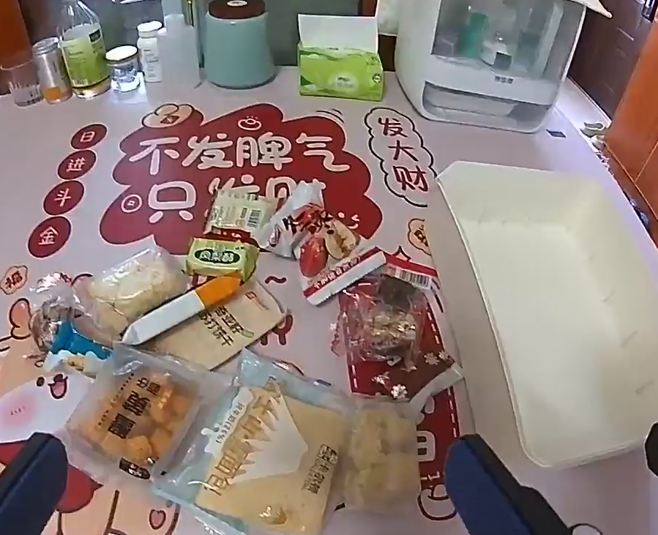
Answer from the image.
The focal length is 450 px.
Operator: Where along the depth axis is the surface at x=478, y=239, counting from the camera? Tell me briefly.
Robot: 51.7 cm from the camera.
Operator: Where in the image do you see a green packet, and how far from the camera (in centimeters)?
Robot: x=222, y=258, 43.6 cm
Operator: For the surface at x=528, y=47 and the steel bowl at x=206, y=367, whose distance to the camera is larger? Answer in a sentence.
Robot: I can't answer that: there isn't a steel bowl in the photo.
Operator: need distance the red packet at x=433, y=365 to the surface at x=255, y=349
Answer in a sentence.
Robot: That's roughly 16.4 cm.
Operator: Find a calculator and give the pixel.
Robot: I'd need a view that shows the calculator, and this one doesn't.
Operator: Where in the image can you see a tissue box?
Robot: x=339, y=68
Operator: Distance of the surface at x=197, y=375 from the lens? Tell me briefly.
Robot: Roughly 35.7 cm.
